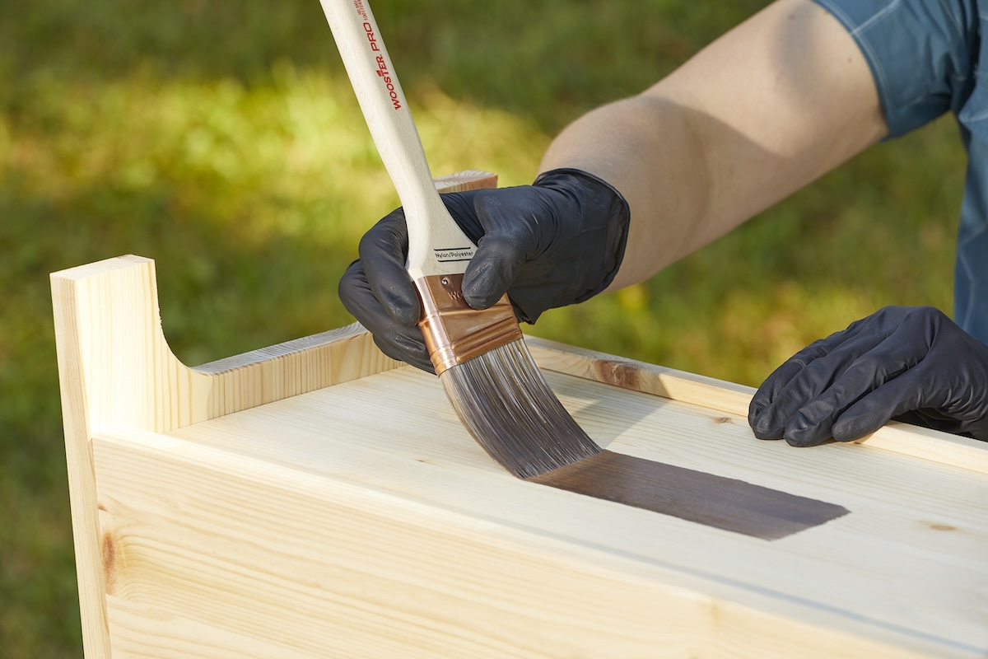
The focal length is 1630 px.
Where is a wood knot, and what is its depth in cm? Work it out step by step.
Location: (109, 563)
Edges: (109, 531), (109, 594)
Apparent span = 594 - 531 = 63 px
Real span: about 3.6 cm
Distance = focal length * real span / apparent span = 1630 * 3.6 / 63 = 93.1 cm
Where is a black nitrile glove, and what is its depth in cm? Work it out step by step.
Location: (508, 256)
Edges: (344, 306), (628, 212)
Apparent span = sqrt((628 - 344)^2 + (306 - 212)^2) = 299 px
Real span: about 18.6 cm
Distance = focal length * real span / apparent span = 1630 * 18.6 / 299 = 101.4 cm
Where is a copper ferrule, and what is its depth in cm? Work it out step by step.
Location: (460, 322)
Edges: (415, 287), (505, 343)
Apparent span = sqrt((505 - 415)^2 + (343 - 287)^2) = 106 px
Real span: about 6.1 cm
Distance = focal length * real span / apparent span = 1630 * 6.1 / 106 = 93.8 cm
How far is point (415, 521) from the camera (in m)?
0.823
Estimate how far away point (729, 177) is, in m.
1.284
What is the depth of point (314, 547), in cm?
85.5
